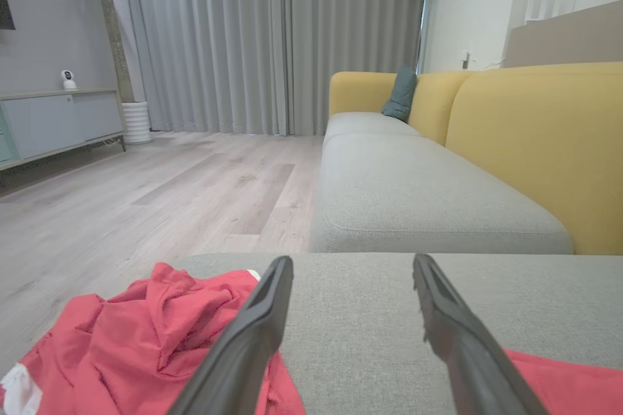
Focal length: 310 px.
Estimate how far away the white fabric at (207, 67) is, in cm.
341.4
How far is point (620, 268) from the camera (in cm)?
43.0
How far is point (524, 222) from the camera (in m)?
0.651
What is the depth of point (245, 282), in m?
0.343
